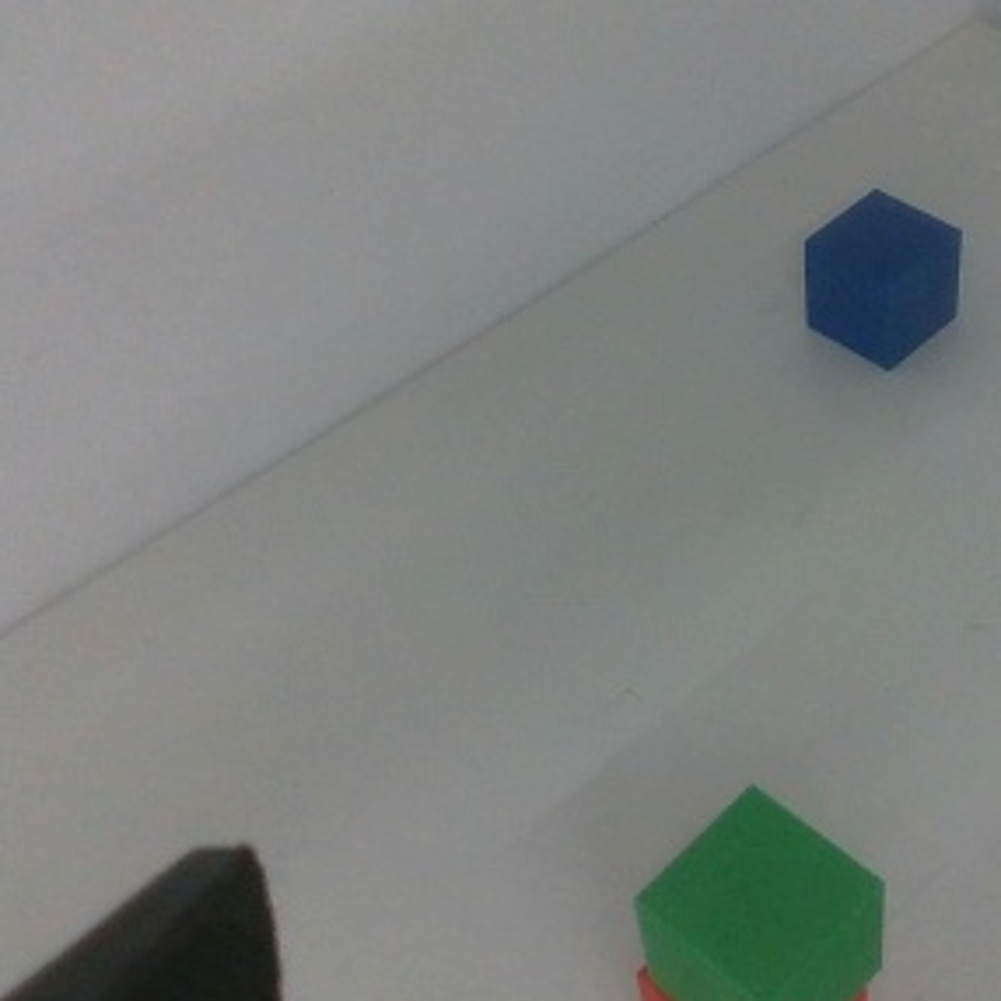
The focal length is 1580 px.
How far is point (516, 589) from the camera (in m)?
0.67
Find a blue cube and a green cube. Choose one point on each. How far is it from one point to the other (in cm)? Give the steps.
Blue cube: pixel (887, 250), depth ≈ 71.0 cm
Green cube: pixel (764, 908), depth ≈ 42.4 cm
Difference across the image ≈ 23.9 cm
Depth difference = 71.0 - 42.4 = 28.6 cm
Straight-line distance = √(difference across the image² + depth difference²) = √(23.9² + 28.6²) = 37.3 cm
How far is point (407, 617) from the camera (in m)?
0.67
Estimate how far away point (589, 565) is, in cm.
67.8
